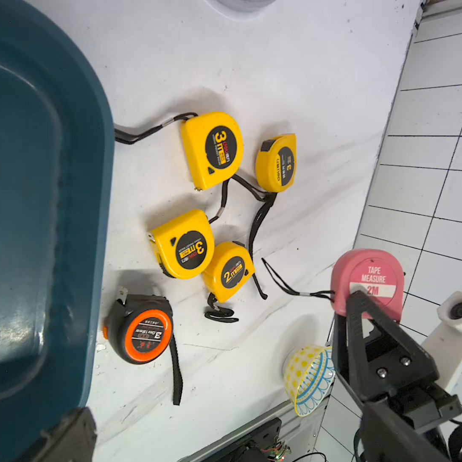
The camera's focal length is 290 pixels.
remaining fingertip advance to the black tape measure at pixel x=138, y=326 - 13.1 cm.
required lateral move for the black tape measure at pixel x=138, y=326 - Left.
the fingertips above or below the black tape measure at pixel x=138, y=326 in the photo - Below.
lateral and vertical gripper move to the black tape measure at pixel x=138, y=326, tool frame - 6.6 cm left, then 7.4 cm down.
